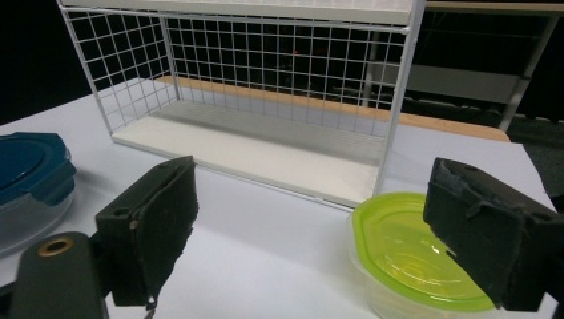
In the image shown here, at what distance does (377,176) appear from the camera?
0.323m

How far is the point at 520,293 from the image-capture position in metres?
0.062

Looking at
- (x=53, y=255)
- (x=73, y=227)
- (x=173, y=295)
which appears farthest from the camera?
(x=73, y=227)

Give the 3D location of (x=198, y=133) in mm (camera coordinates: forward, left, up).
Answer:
(441, 126, 39)

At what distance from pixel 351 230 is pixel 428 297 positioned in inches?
2.52

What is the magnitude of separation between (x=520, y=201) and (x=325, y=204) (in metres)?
0.264

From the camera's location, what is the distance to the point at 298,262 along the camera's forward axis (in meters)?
0.263

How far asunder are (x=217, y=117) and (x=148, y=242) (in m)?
0.435

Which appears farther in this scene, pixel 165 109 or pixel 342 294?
pixel 165 109

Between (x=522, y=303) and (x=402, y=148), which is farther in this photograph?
(x=402, y=148)

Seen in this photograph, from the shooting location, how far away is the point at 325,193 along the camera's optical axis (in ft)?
1.063

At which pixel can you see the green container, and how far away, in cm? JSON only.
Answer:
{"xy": [411, 253], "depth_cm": 20.2}

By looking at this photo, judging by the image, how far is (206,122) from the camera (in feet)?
1.538

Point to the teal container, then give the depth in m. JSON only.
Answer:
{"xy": [31, 173], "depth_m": 0.270}

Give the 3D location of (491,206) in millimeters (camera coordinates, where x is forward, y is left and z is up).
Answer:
(66, -48, -11)

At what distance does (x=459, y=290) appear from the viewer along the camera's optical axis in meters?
0.173

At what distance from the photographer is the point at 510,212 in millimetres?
61

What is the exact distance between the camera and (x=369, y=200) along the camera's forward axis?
241 mm

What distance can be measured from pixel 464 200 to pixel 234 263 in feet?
0.741
